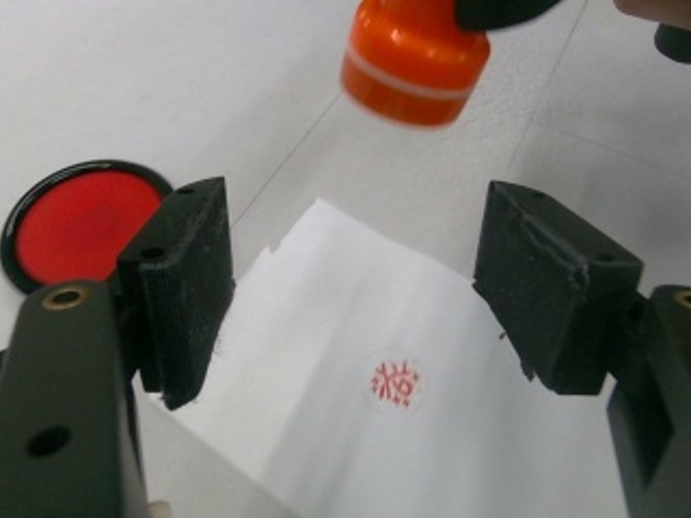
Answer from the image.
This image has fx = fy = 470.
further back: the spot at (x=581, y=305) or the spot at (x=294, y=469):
the spot at (x=294, y=469)
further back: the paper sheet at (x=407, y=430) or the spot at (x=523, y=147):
the spot at (x=523, y=147)
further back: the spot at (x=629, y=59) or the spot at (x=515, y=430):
the spot at (x=629, y=59)
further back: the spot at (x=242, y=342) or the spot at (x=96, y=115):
the spot at (x=96, y=115)
